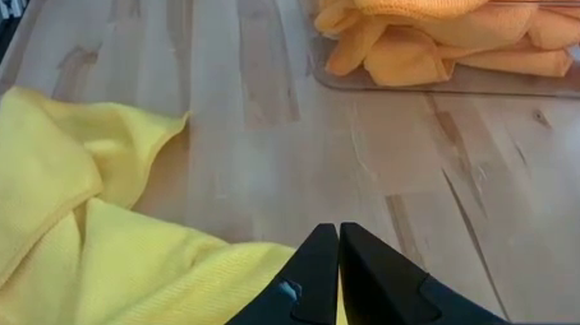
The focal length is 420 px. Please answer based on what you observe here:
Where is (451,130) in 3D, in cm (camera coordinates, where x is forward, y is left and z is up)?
(29.9, -11.8, 2.3)

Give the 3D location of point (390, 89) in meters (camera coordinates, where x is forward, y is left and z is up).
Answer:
(0.332, -0.080, 0.058)

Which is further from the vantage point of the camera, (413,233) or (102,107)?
(102,107)

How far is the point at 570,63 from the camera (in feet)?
0.995

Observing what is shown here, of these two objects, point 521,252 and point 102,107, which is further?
point 102,107

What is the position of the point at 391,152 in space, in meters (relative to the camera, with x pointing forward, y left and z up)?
(0.294, -0.072, 0.007)

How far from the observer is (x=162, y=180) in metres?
0.301

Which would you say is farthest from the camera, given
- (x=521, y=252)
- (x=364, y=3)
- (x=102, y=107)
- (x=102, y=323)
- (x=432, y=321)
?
(x=102, y=107)

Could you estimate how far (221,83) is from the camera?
1.178 ft

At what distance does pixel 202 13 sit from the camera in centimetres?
42.9

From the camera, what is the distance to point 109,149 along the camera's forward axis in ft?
0.996

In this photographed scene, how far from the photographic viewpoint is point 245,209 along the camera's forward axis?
0.278 meters

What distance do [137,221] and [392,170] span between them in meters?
0.169

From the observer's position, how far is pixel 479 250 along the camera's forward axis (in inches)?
9.50

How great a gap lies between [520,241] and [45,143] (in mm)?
306

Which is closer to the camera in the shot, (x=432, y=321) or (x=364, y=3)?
(x=432, y=321)

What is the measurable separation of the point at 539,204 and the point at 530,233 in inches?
0.93

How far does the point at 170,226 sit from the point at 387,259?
0.201 meters

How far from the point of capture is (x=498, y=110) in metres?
0.306

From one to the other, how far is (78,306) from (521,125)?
30.6cm

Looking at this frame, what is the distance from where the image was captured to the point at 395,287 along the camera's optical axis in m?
0.070

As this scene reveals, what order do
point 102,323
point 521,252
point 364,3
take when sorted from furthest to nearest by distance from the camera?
point 364,3
point 521,252
point 102,323
